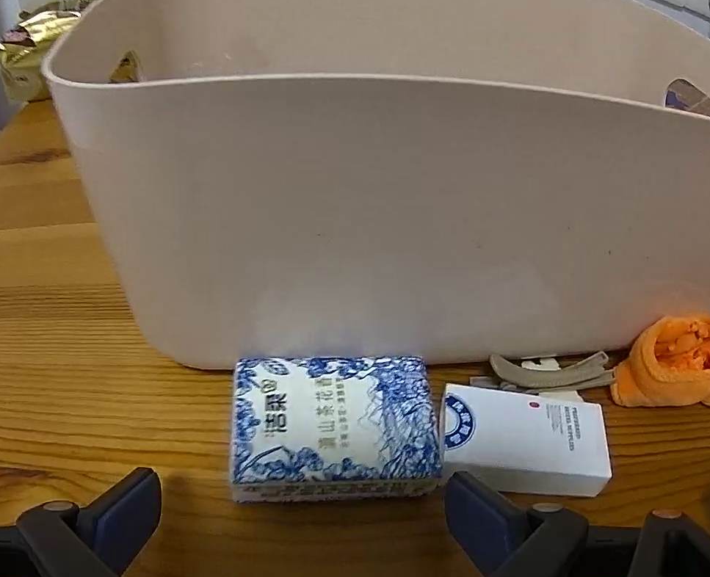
Q: How far off is the spot at column 271, row 159 from the spot at column 529, row 445? Measure in centimetres. Digits only.
A: 12.0
Q: Estimate the distance between the camera and the spot at column 271, row 159. Measure in centimetres. Digits only.
A: 12.6
Q: Looking from the camera, how much further away is the spot at column 120, row 15 than the spot at column 210, row 553? Measure in centimetres. Digits only.
A: 5.5
Q: Report the depth value at the spot at column 140, row 360. Measure in centimetres. Digits only.
A: 20.4
Q: What is the distance between the camera and the spot at column 678, row 196? Measure in centimetres. Digits only.
A: 14.6
Q: closer to camera: the spot at column 529, row 445 or the spot at column 233, row 189?
A: spot at column 233, row 189
Q: Determine the distance from the spot at column 210, row 553 to the spot at column 140, row 360. Measure in centimetres. Digits only.
A: 8.6
